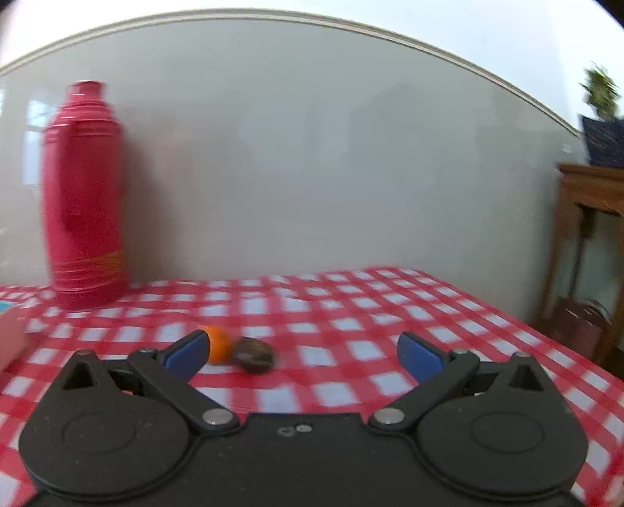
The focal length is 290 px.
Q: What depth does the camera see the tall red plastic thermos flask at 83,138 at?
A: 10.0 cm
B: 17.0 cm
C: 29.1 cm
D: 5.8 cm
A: C
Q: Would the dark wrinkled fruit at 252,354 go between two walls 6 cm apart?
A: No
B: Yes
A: B
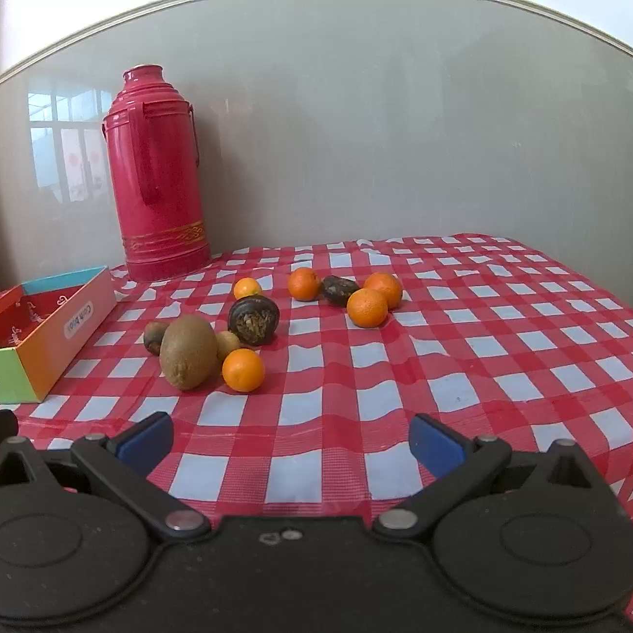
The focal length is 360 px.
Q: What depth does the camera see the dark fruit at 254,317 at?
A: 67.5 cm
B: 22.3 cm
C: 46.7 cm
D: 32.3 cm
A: D
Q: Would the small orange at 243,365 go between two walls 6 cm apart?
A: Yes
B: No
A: A
